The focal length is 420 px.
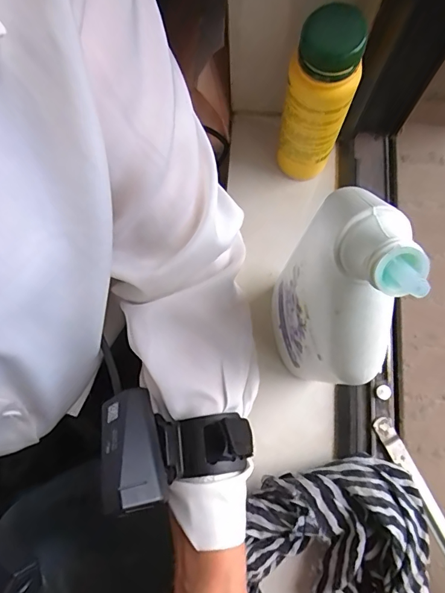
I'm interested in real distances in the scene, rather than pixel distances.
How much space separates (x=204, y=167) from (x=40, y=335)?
14.3cm

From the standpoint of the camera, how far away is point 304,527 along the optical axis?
31.0 cm

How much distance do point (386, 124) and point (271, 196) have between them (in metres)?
0.131

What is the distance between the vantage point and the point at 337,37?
0.245 metres

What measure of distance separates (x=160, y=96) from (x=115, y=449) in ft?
0.660

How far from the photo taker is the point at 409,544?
0.301 meters

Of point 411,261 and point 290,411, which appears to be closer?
point 411,261

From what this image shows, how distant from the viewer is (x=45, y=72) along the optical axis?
162 millimetres

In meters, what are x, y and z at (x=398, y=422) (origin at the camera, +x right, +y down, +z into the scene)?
(0.153, 0.109, 0.364)

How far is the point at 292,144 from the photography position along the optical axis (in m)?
0.345

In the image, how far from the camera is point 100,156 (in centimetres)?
19.4

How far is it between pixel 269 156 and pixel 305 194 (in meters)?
0.052

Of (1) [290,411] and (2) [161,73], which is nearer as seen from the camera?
(2) [161,73]

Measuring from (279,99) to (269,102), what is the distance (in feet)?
0.058

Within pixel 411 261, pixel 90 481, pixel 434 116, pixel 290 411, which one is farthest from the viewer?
pixel 90 481

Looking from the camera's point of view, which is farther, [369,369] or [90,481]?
[90,481]

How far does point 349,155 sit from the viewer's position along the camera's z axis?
1.324ft

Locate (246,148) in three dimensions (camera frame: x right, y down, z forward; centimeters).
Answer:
(2.5, -15.3, 43.2)

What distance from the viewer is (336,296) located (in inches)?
7.47

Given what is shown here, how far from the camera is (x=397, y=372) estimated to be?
370 millimetres

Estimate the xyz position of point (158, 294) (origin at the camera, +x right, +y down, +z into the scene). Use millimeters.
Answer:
(-42, -1, 280)

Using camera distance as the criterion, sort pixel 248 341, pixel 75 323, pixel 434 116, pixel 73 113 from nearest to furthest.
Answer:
pixel 73 113, pixel 75 323, pixel 248 341, pixel 434 116

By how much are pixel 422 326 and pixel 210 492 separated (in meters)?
0.279
